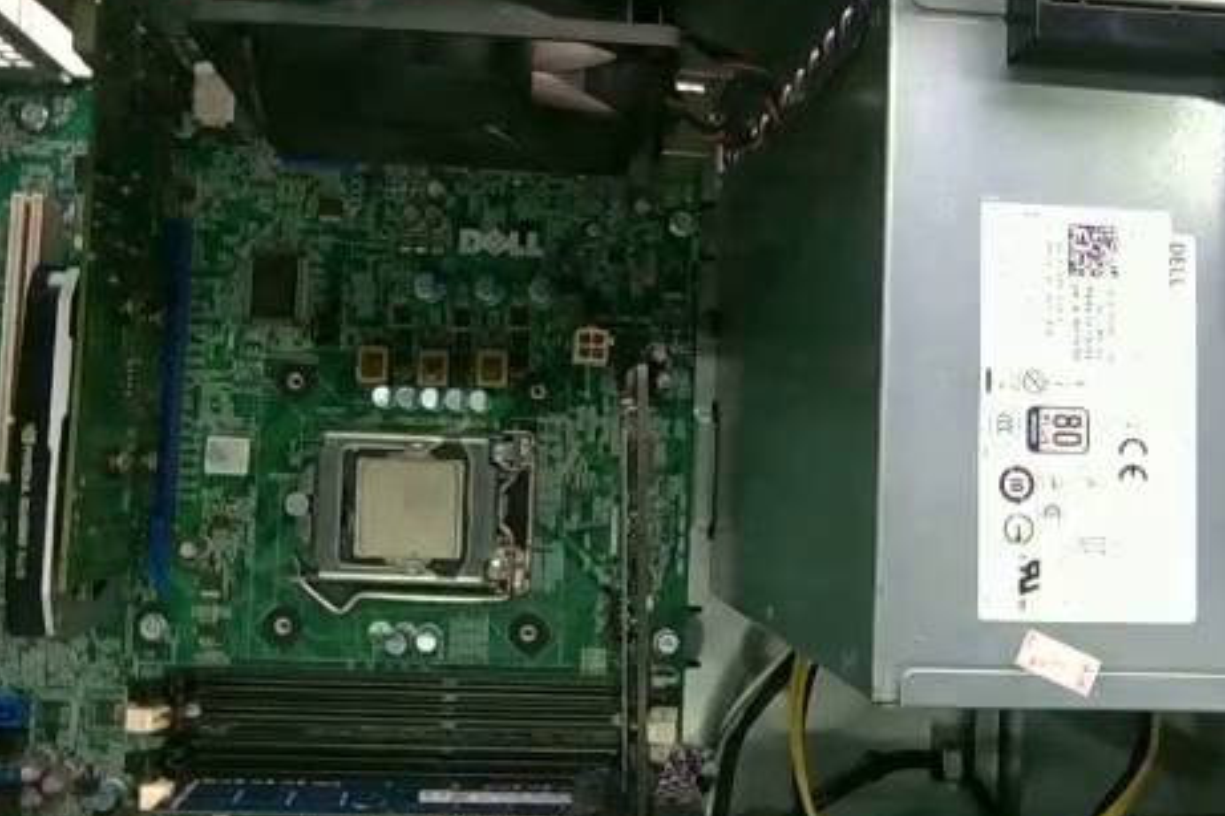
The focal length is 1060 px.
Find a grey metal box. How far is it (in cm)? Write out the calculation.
Location: (848, 386)
Opposite edges: (1005, 706), (1015, 71)
Apparent span = sqrt((1015 - 1005)^2 + (706 - 71)^2) = 635 px
Actual span: about 11.9 cm
Distance from the camera = focal length * actual span / apparent span = 1060 * 11.9 / 635 = 19.9 cm
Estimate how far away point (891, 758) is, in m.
0.344
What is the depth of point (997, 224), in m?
0.198
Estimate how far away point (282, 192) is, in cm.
33.1
